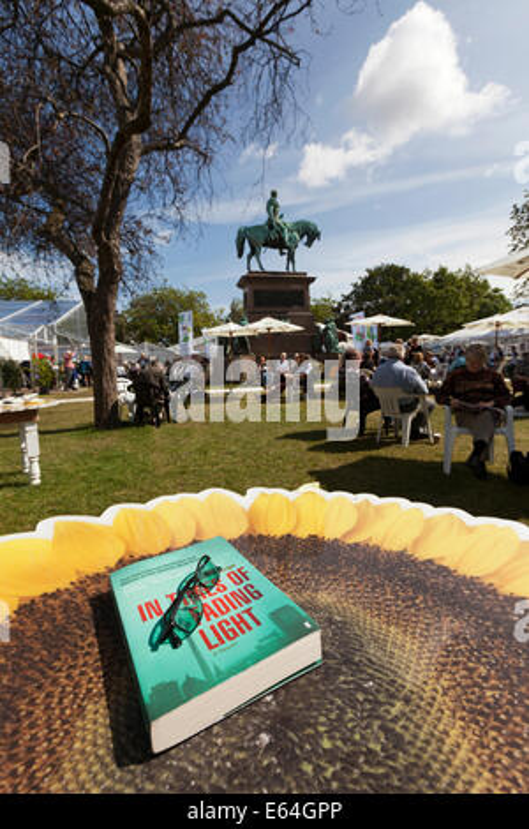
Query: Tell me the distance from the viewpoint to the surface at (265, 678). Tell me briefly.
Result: The range from the camera to the surface at (265, 678) is 2.11 m.
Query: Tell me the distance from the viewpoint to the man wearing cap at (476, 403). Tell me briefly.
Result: The range from the camera to the man wearing cap at (476, 403) is 4.87 m.
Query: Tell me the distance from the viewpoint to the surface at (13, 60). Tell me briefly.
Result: The range from the camera to the surface at (13, 60) is 5.50 m.
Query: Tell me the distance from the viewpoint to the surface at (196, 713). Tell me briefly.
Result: The range from the camera to the surface at (196, 713) is 2.05 m.
